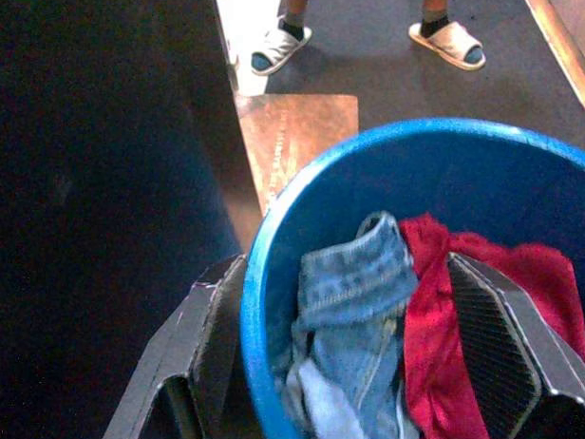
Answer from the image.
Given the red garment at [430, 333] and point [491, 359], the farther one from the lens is the red garment at [430, 333].
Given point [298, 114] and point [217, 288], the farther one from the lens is point [298, 114].
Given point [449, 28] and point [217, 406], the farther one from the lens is point [449, 28].
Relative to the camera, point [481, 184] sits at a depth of 34 cm.
